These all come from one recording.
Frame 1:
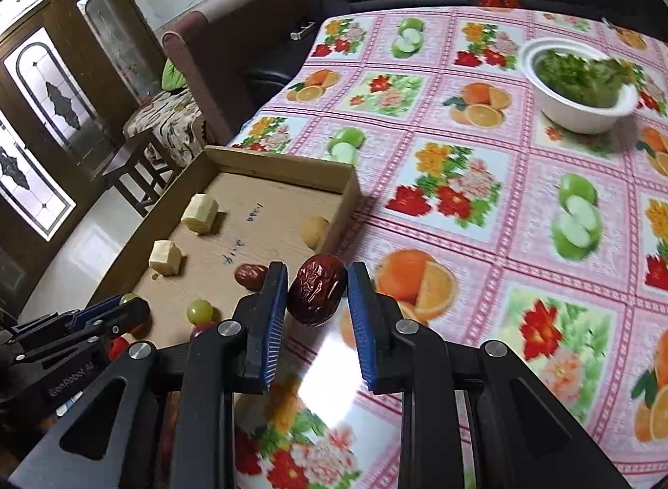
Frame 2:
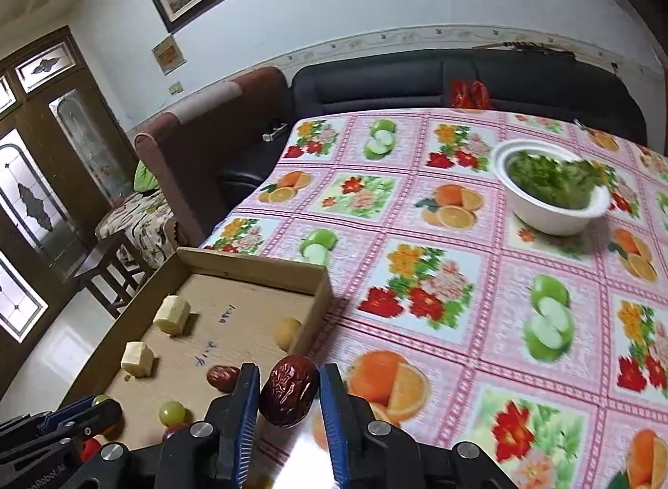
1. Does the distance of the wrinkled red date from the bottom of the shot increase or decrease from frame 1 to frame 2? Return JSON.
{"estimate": "decrease"}
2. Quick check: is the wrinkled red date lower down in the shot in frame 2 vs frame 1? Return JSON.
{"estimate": "yes"}
